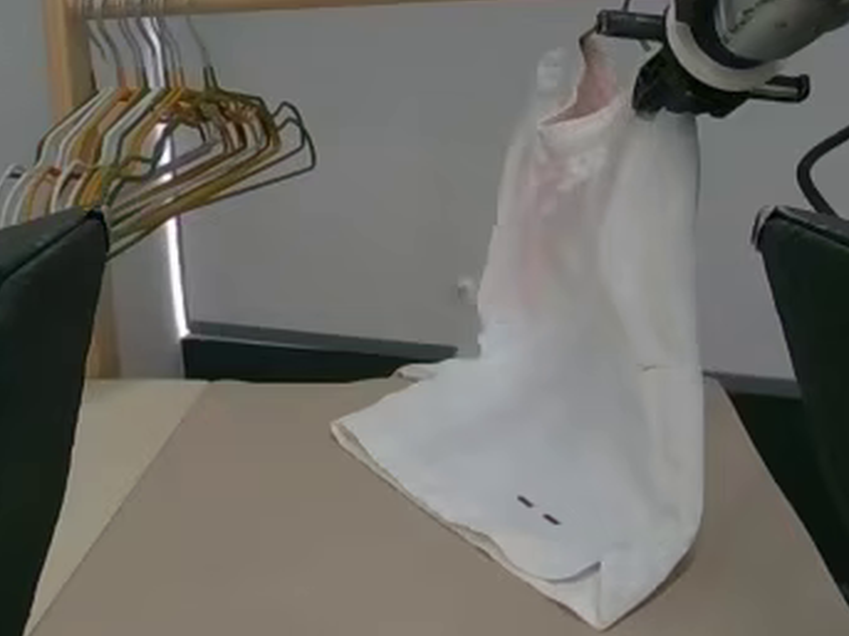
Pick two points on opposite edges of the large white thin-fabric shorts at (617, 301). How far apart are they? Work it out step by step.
Physical size ≈ 24.6 cm
Edges: (478, 548), (700, 156)
Size in the image = √((700 − 478)² + (548 − 156)²) = 450 px
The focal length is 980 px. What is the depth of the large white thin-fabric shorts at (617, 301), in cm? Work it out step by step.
Distance = focal length × physical size ÷ size in the image = 980 × 24.6 ÷ 450 = 53.6 cm
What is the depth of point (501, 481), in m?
0.59
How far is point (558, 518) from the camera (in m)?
0.54
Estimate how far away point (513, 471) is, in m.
0.60
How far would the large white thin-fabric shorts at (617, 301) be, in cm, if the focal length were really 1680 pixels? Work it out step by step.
Distance = focal length × physical size ÷ size in the image = 1680 × 24.6 ÷ 450 = 91.8 cm
